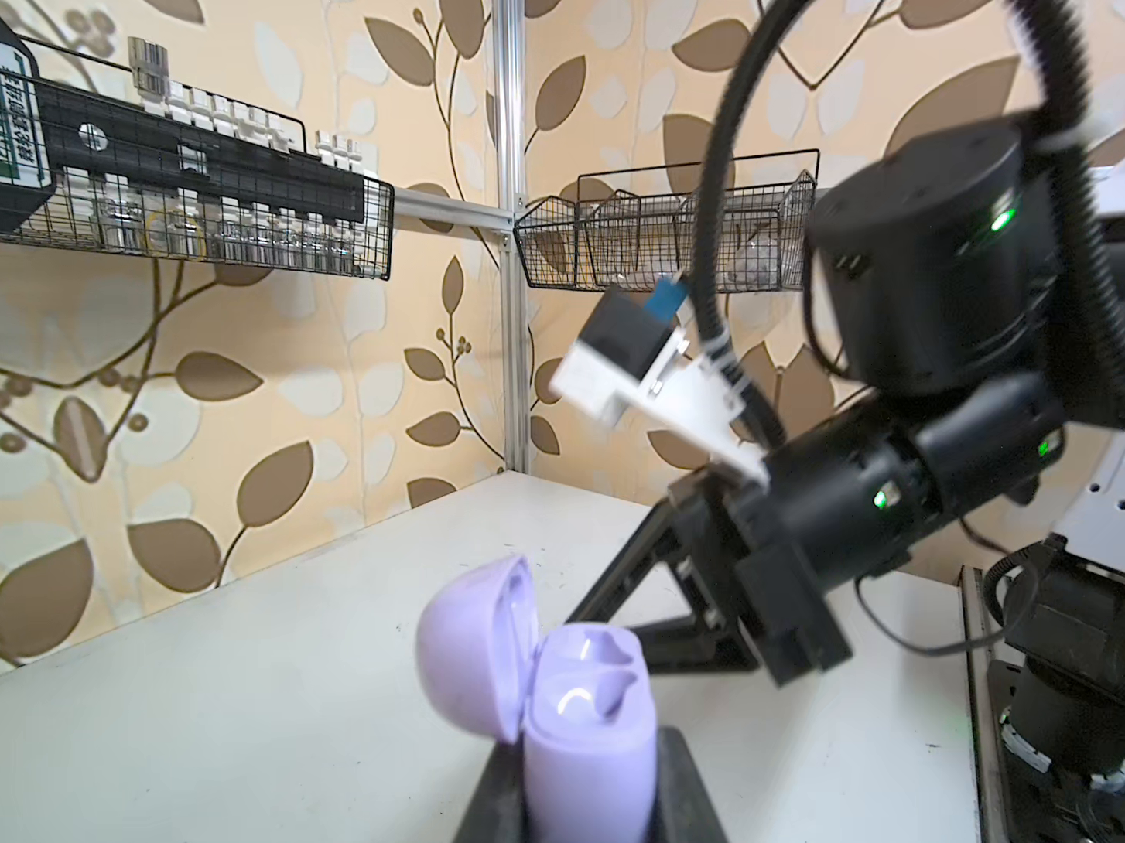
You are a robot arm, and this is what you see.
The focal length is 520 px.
Measured across, the lid @ 477,629 comes to 19 millimetres.
From the viewpoint of this photo, the lilac charging case @ 579,704 is 78 millimetres away.
